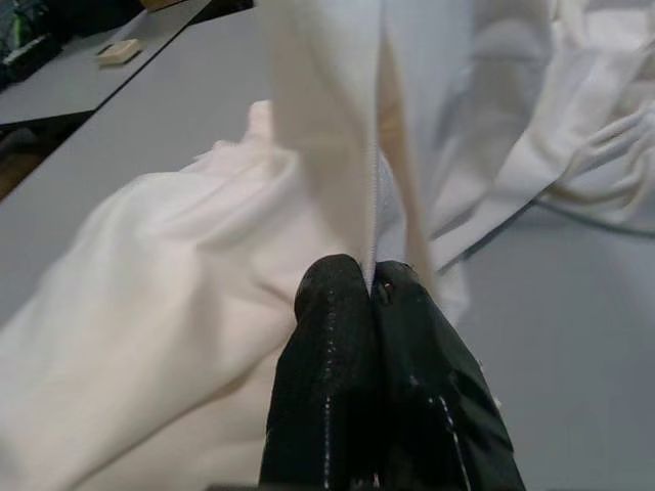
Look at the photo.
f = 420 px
### How much distance separates the camera from point <334, 313>?
Options: 10.0 cm | 4.6 cm | 6.8 cm | 14.7 cm
6.8 cm

### How much distance separates the camera from point <354, 45>?
Options: 20.2 cm | 5.8 cm | 13.4 cm | 8.8 cm
8.8 cm

### How much distance separates the camera from point <333, 275>?
Options: 11.7 cm | 25.2 cm | 17.2 cm | 8.0 cm
8.0 cm

### How much distance separates the camera from point <352, 72>?
Options: 8.9 cm | 26.0 cm | 18.2 cm | 12.7 cm
8.9 cm

